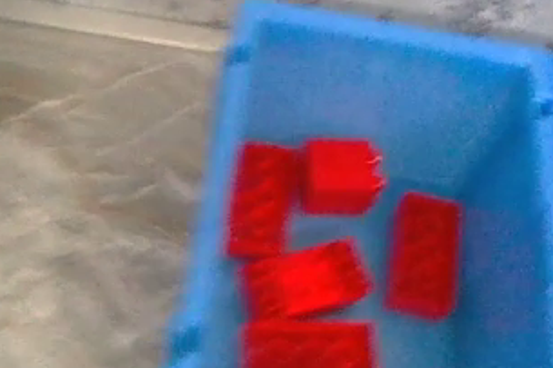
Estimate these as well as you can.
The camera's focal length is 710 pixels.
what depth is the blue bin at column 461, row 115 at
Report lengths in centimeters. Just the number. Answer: 36.9
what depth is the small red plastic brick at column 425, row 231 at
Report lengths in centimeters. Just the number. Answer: 38.9
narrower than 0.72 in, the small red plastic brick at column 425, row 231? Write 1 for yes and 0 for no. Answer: 0
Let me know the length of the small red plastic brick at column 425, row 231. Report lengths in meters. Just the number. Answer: 0.067
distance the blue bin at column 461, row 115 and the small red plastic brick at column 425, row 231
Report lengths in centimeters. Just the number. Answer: 6.6
